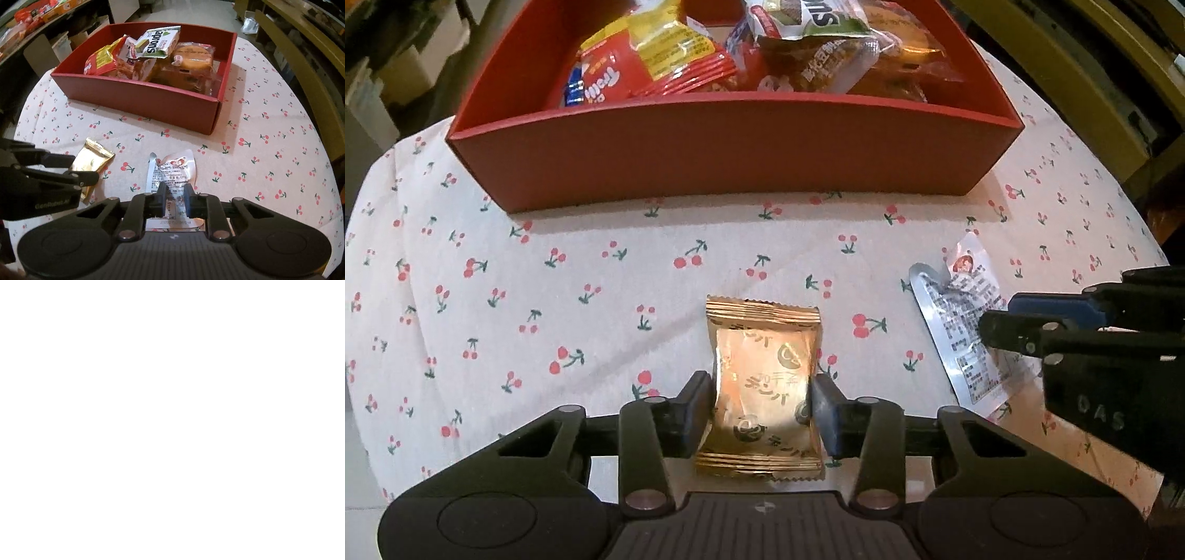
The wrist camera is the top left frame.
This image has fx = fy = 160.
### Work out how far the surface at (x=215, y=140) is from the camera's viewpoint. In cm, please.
20.3cm

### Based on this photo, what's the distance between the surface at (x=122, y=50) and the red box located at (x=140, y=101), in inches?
4.5in

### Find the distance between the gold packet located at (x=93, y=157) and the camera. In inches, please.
7.6in

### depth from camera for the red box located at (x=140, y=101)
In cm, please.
19.0cm

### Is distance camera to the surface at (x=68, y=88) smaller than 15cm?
Nope

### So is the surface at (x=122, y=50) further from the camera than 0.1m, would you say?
Yep

